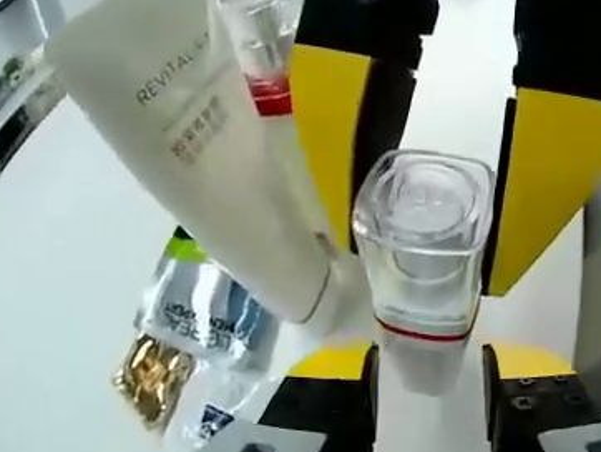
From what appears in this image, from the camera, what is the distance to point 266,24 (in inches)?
4.38

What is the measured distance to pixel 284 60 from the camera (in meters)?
0.122

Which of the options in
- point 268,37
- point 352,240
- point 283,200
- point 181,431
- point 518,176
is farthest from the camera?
point 181,431

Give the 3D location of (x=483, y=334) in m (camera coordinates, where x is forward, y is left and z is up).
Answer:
(0.165, -0.094, -0.061)

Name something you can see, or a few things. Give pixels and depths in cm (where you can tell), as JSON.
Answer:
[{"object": "clear-capped pump bottle", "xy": [424, 245]}, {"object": "cream tube", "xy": [210, 127], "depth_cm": 10.0}, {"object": "white desk", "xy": [35, 334]}, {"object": "red-collared bottle", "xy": [264, 35], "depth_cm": 11.5}]

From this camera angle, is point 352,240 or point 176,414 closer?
point 352,240

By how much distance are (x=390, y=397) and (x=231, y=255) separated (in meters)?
0.111

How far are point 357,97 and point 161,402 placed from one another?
0.744 ft

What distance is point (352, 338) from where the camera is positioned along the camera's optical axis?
0.192 m

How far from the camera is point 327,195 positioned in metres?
0.082

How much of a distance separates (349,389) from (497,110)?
0.280 metres

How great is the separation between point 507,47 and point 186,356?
448 mm

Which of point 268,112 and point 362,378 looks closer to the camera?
point 362,378

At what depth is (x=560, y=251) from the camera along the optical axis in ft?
0.562

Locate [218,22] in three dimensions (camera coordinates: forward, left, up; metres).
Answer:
(0.094, 0.030, 0.060)

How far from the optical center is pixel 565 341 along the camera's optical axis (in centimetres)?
14.2

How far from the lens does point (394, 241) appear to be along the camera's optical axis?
68mm

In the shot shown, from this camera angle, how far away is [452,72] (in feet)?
1.039
